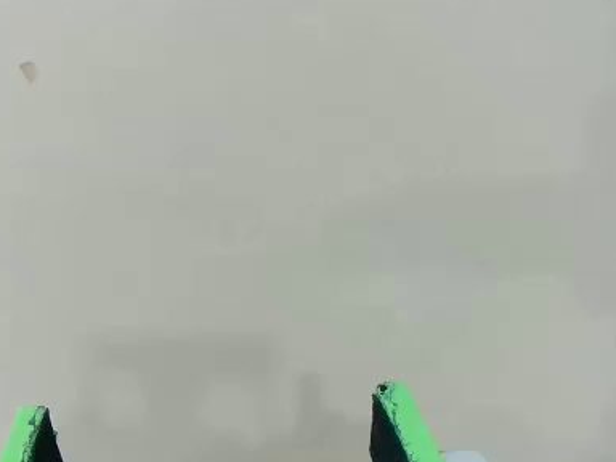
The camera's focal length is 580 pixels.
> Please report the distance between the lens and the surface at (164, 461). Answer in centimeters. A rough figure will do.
23
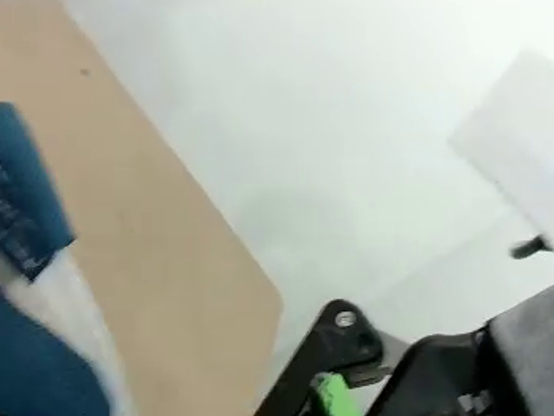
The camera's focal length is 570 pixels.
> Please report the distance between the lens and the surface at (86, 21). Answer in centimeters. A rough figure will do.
139
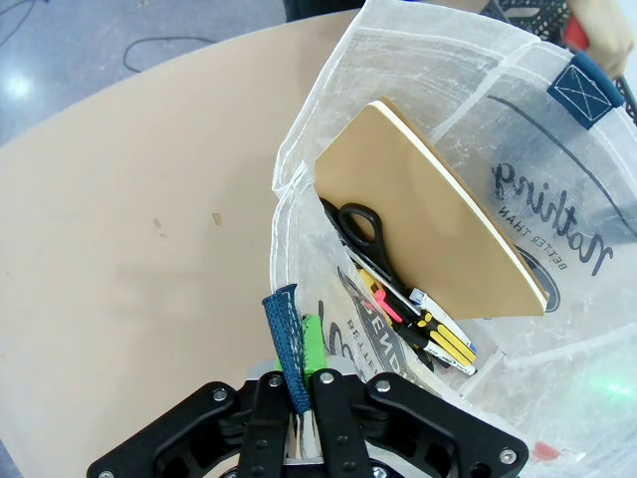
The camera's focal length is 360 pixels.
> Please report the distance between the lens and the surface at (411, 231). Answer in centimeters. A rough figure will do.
21
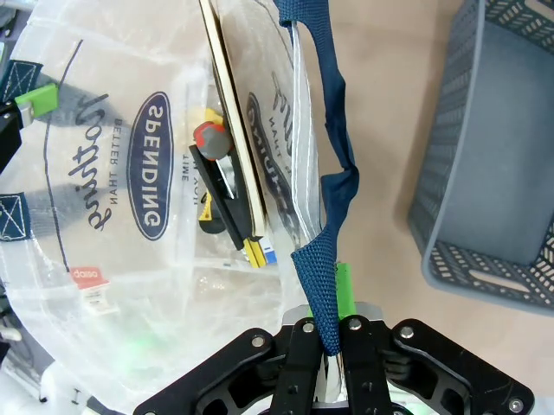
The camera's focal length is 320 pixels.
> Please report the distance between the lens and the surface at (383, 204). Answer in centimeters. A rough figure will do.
34
